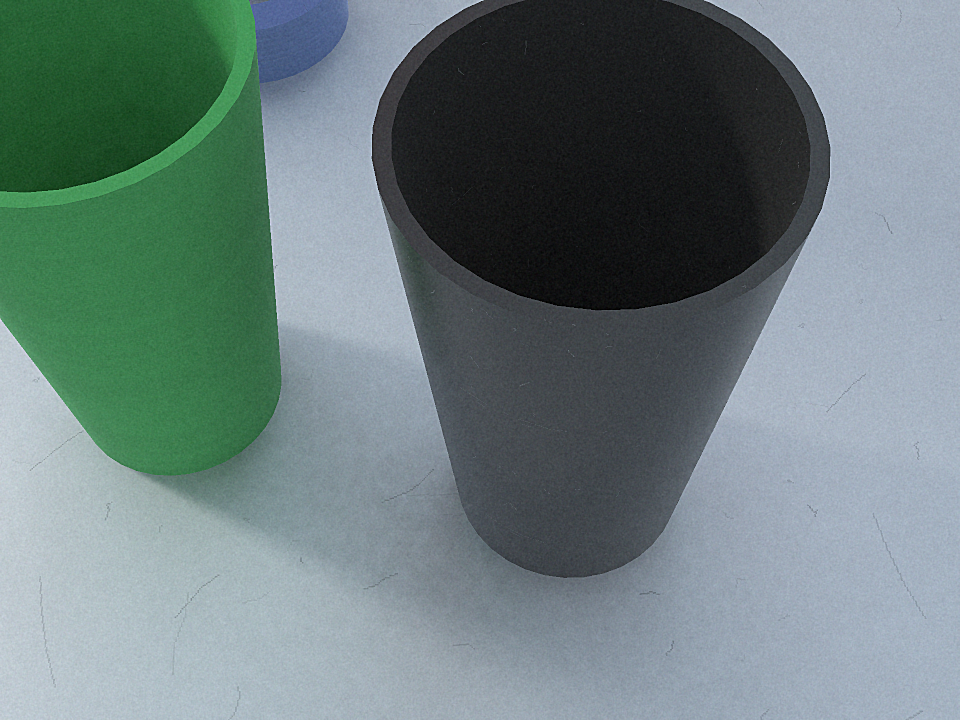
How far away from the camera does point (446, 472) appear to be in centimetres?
30.5

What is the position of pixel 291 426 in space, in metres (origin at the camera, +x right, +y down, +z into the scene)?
(-0.043, 0.015, 0.311)

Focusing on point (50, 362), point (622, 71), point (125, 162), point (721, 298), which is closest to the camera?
point (721, 298)

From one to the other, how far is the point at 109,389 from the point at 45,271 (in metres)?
0.045

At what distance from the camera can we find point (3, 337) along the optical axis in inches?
12.79

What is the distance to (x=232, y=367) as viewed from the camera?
0.276m

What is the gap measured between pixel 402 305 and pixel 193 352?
0.078m

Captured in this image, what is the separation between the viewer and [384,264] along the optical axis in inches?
13.20

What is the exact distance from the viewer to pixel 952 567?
291 mm

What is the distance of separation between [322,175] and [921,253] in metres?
0.151

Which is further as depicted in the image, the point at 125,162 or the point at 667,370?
the point at 125,162

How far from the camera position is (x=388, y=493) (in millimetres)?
302

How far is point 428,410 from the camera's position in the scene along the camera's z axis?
31.3 cm

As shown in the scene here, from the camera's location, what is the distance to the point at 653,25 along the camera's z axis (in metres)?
0.229

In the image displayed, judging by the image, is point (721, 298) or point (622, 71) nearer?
point (721, 298)

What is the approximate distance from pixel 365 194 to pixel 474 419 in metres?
0.126

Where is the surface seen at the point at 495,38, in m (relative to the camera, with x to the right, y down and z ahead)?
(0.003, -0.054, 0.229)
